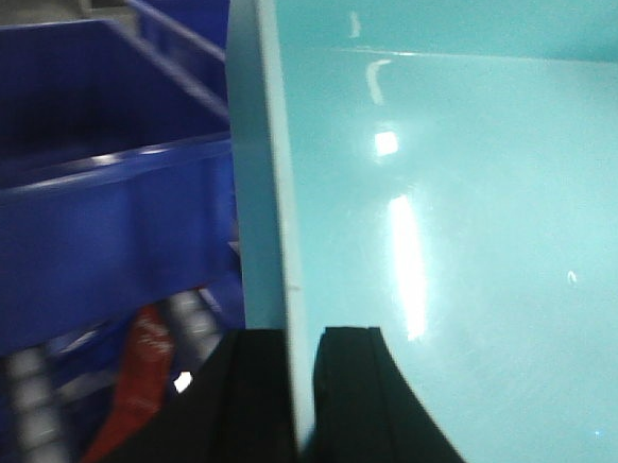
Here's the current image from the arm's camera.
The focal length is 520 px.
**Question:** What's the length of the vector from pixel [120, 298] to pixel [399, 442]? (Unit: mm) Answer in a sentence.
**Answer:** The distance is about 472 mm.

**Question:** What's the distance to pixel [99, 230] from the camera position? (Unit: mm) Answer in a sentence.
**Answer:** That's 447 mm.

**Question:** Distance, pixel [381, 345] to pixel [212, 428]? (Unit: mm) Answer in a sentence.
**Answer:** It's about 38 mm.

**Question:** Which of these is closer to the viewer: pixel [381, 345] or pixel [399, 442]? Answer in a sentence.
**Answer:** Pretty sure it's pixel [399, 442].

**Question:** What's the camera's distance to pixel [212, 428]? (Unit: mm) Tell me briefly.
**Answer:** 78 mm or so.

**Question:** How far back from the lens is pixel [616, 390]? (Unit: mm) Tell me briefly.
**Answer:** Depth: 213 mm.

